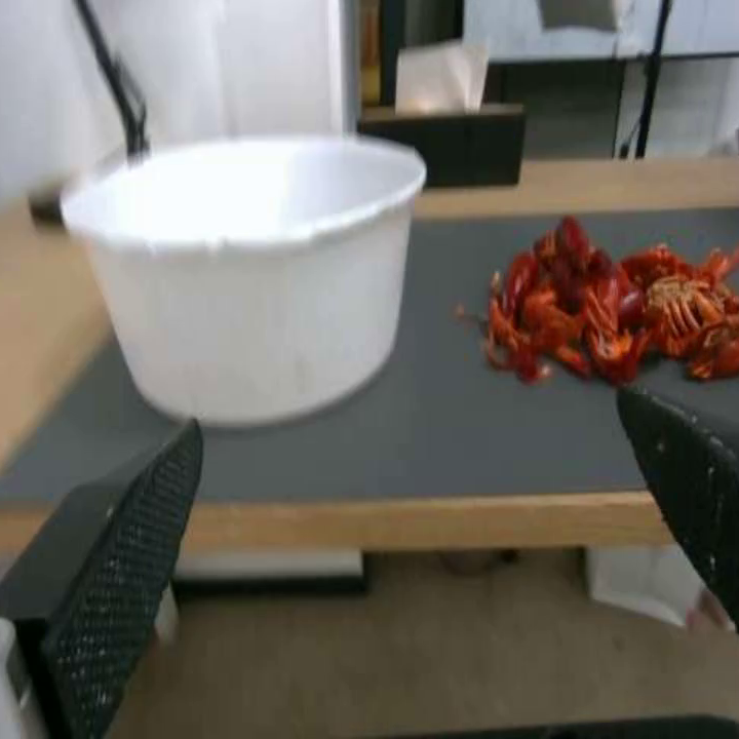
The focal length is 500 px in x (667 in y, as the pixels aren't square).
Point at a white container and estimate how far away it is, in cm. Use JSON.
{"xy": [250, 258], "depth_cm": 22.9}
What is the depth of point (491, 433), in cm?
29.3
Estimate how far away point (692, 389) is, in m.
0.320
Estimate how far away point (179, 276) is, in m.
0.231
